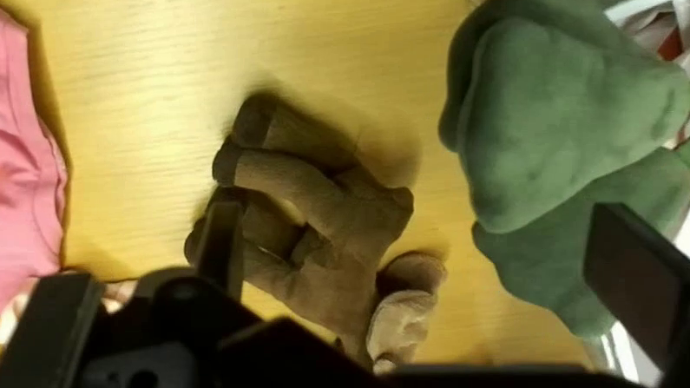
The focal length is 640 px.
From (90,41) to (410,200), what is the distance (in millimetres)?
214

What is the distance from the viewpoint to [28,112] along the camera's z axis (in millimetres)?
367

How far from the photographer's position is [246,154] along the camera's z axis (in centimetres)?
37.4

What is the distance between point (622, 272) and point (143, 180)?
0.334 meters

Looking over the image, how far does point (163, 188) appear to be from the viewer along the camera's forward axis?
16.44 inches

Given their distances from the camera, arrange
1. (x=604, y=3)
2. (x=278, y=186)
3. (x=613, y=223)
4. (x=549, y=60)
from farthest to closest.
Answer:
1. (x=278, y=186)
2. (x=604, y=3)
3. (x=549, y=60)
4. (x=613, y=223)

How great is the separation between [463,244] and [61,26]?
297 mm

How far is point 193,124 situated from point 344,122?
0.313ft

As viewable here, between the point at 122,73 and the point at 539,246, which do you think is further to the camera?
the point at 122,73

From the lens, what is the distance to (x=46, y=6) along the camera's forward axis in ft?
1.180

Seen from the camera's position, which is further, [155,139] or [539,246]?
[155,139]

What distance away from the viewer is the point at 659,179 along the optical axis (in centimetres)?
22.5

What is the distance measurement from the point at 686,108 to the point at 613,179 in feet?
0.104

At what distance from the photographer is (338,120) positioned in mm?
402

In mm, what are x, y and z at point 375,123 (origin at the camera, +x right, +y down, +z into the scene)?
(19, -45, 405)

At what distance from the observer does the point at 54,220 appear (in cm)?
40.7

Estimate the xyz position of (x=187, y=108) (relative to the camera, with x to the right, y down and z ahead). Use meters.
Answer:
(-0.099, -0.054, 0.393)

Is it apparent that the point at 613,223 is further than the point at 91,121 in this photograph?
No

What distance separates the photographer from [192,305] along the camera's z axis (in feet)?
0.353

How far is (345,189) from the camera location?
1.230 feet

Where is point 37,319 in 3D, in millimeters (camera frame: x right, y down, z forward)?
(-48, 20, 99)

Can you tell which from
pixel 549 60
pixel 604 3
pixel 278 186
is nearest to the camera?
pixel 549 60

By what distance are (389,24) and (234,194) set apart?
0.142 m
